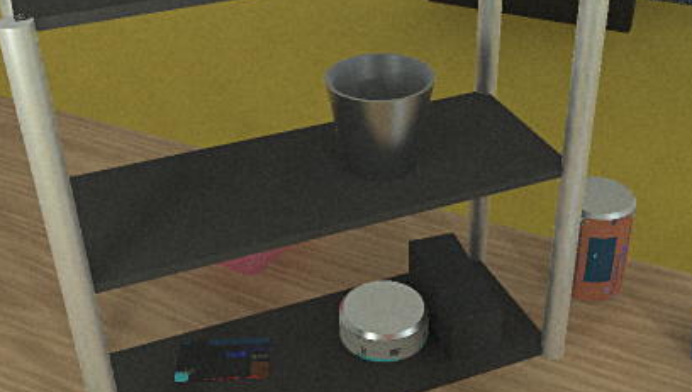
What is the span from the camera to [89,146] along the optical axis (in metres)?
1.213

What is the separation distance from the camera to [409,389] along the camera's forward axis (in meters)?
0.817

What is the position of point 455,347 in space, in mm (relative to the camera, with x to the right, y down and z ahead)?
(101, 139, 833)

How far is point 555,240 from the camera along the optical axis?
30.87 inches

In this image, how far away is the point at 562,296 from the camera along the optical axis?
81.1cm

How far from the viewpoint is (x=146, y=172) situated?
759mm

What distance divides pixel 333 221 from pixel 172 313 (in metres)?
0.305

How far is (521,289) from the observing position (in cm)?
94.0

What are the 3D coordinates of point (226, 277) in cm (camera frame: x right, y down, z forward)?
(-12.8, 8.7, 97.1)

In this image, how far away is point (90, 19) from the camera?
0.537 meters

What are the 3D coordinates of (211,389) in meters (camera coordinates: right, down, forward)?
(-0.122, 0.175, 0.824)

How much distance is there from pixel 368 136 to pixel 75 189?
0.807 ft

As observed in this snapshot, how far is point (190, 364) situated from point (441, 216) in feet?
1.160

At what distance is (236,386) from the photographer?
827 mm

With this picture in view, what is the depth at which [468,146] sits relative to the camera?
30.63 inches
